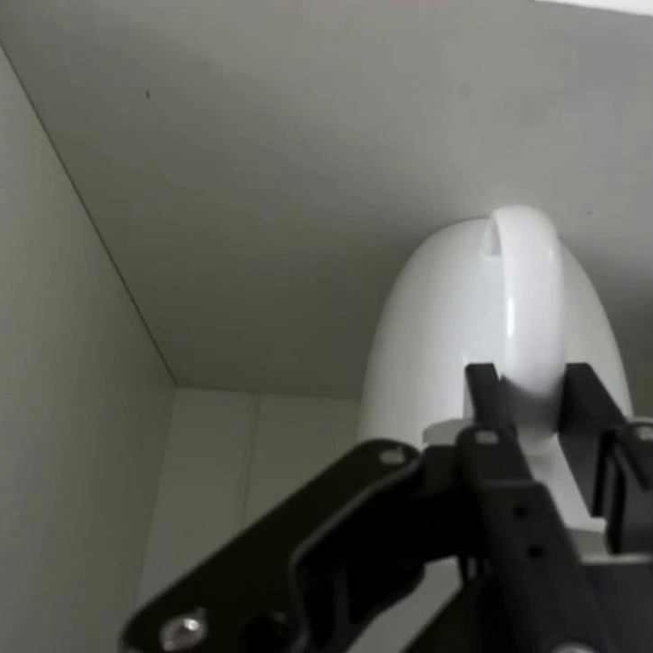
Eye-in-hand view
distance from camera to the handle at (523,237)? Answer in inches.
7.1 inches

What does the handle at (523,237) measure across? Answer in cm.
1.5 centimeters

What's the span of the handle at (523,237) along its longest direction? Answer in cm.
6.5 centimeters

